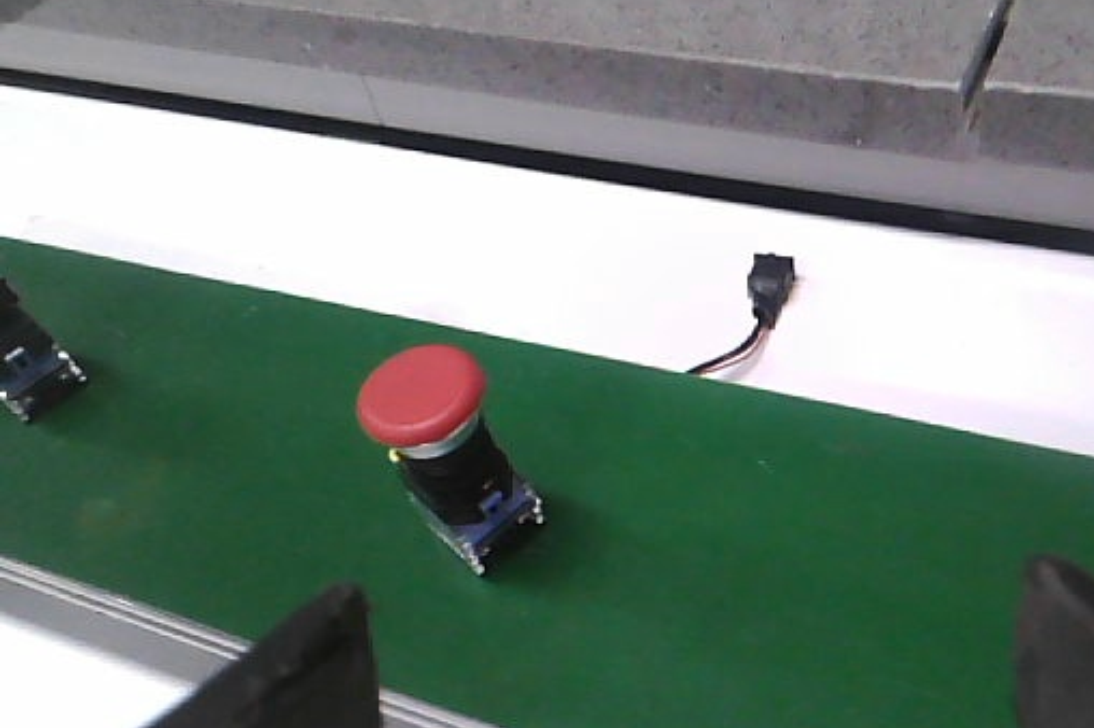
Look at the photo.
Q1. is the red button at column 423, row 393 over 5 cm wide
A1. No

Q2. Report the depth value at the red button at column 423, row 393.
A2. Depth: 29.7 cm.

